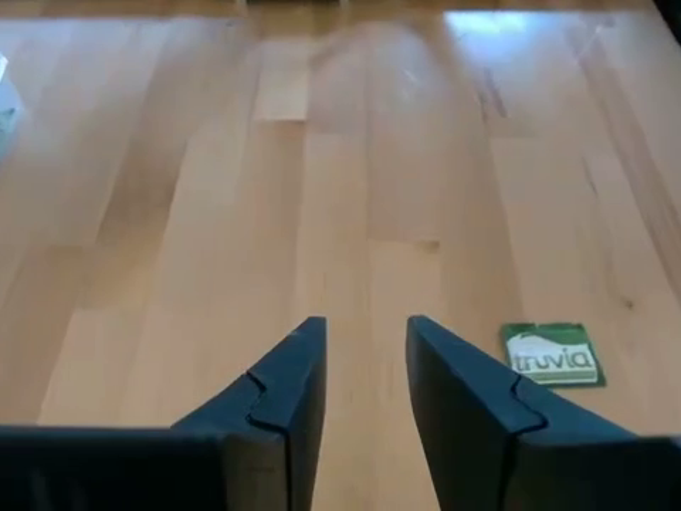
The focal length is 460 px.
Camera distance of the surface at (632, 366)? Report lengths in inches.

It's 10.7 in away.

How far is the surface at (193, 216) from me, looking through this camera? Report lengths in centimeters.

It's 31.9 cm away.

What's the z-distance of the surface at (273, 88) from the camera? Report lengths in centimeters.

Estimated at 39.2 cm.

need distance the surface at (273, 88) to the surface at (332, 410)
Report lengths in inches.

Around 10.8 in, point to point.

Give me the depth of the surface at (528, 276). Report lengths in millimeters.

It's 302 mm away.

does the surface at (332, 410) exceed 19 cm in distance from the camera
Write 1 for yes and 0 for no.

1

